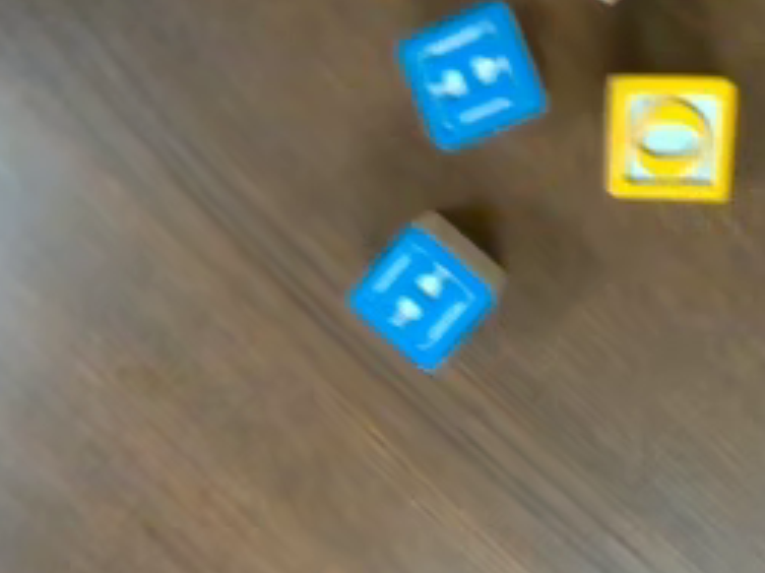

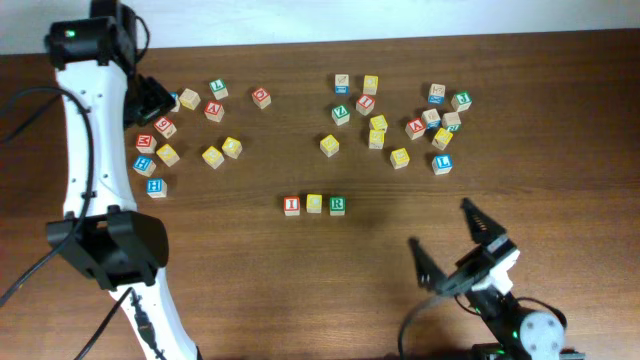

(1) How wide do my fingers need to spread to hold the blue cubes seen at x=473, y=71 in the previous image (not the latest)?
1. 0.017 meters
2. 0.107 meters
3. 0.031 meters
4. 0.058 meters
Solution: 3
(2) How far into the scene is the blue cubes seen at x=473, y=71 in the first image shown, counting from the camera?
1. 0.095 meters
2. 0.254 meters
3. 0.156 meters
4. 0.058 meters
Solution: 2
